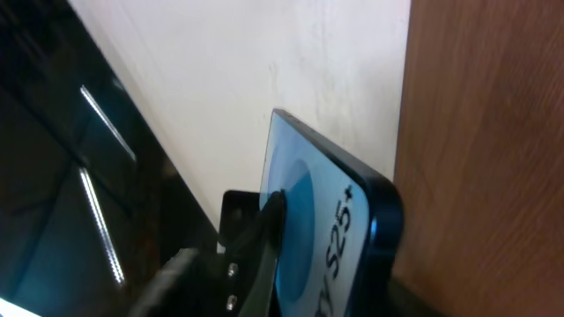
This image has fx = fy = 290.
- the spot at (520, 131) depth estimate: 30 centimeters.
- nearer of the spot at (66, 208) and the spot at (499, 23): The spot at (499, 23).
- lens-to-spot at (285, 204) distance: 13 centimeters.
- camera-to-spot at (535, 286) distance: 35 centimeters.
